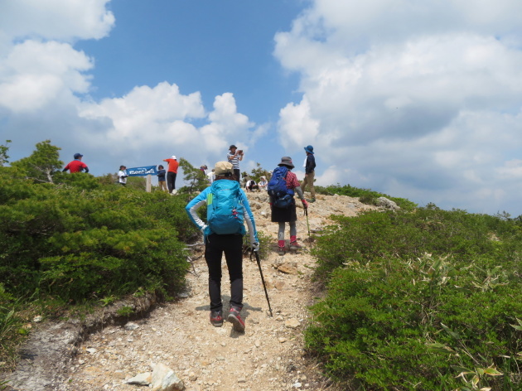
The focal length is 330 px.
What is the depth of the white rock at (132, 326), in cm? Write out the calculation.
Edges: (124, 325), (139, 326)
Actual size ≈ 21.8 cm
Size in the image = √((139 - 124)² + (326 - 325)²) = 15 px
Distance from the camera = focal length · actual size / size in the image = 330 · 21.8 / 15 = 479.6 cm
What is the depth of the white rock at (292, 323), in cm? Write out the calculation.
Edges: (284, 323), (300, 323)
Actual size ≈ 23.6 cm
Size in the image = 300 - 284 = 16 px
Distance from the camera = focal length · actual size / size in the image = 330 · 23.6 / 16 = 486.8 cm
